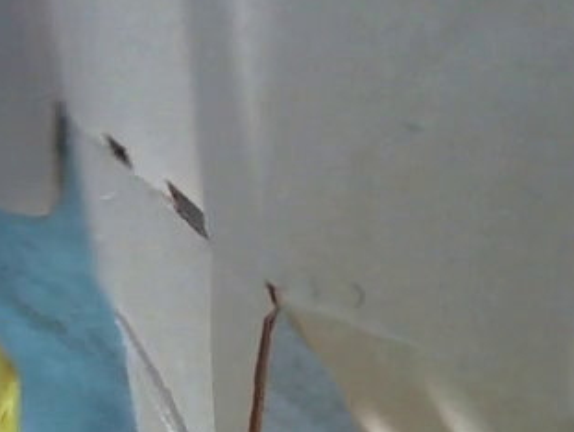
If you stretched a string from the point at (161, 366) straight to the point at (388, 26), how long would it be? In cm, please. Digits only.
11.2
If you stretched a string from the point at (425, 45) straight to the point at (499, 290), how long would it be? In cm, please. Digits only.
3.3
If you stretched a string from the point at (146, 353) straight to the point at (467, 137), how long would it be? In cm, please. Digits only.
11.8
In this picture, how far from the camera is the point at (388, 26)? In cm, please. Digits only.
10.0
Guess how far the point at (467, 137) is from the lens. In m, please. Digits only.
0.094
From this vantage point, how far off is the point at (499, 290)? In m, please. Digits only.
0.096
